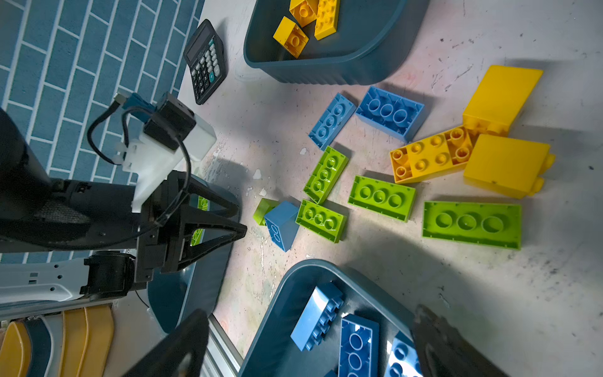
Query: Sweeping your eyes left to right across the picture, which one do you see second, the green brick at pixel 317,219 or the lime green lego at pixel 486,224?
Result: the lime green lego
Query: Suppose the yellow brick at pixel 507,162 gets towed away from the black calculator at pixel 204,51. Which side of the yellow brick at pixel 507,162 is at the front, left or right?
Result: right
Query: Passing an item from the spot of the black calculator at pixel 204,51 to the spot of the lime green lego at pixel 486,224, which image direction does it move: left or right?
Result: right
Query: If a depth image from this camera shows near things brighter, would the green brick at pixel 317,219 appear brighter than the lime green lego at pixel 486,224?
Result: no
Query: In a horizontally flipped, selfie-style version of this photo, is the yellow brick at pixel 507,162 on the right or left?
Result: left
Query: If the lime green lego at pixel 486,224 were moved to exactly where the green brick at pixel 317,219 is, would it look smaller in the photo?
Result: yes
